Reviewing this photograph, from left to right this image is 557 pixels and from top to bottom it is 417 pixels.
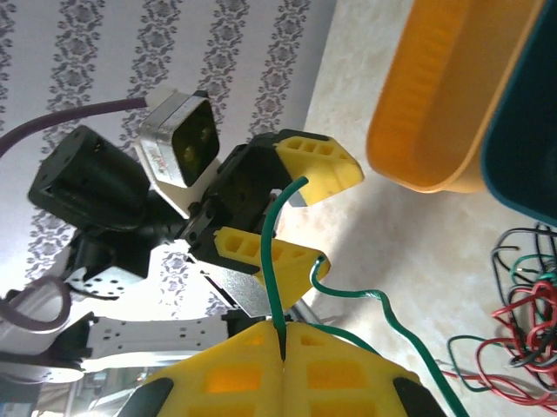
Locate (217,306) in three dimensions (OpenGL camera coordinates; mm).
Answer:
(-152, -233, -846)

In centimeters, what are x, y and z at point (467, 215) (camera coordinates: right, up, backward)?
(19.4, -0.3, -34.9)

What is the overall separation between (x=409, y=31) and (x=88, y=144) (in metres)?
0.362

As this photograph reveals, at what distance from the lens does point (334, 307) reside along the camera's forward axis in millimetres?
539

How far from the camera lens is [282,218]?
0.795 metres

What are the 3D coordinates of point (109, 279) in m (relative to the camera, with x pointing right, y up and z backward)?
(-0.146, -0.058, -0.292)

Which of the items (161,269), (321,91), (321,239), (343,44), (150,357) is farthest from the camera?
(161,269)

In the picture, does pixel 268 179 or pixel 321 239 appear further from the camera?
pixel 321 239

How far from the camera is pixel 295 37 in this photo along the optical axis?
782mm

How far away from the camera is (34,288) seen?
35.2 cm

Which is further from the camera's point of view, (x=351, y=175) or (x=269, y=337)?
(x=351, y=175)

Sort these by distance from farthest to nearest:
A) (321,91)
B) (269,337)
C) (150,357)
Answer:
(321,91)
(150,357)
(269,337)

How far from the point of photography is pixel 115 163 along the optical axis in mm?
242

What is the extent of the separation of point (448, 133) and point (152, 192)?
32.3 cm

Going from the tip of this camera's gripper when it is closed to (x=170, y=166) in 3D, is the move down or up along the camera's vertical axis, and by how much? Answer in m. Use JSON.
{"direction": "up", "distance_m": 0.062}

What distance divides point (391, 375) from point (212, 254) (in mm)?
139

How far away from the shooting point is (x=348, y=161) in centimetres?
22.6

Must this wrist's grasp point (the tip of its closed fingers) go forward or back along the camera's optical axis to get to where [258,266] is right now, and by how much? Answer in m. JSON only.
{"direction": "forward", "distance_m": 0.085}

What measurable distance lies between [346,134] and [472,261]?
32.7 centimetres

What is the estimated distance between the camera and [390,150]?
0.417 meters

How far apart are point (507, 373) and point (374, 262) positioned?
0.204m

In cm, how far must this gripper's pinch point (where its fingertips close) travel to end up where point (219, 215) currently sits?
15.2

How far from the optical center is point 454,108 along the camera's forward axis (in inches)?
15.12

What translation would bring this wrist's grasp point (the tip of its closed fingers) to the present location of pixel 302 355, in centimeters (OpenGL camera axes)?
(0.4, 0.5, 2.1)

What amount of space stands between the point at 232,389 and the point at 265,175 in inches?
8.11

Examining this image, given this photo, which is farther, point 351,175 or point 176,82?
point 176,82

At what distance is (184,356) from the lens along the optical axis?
491mm
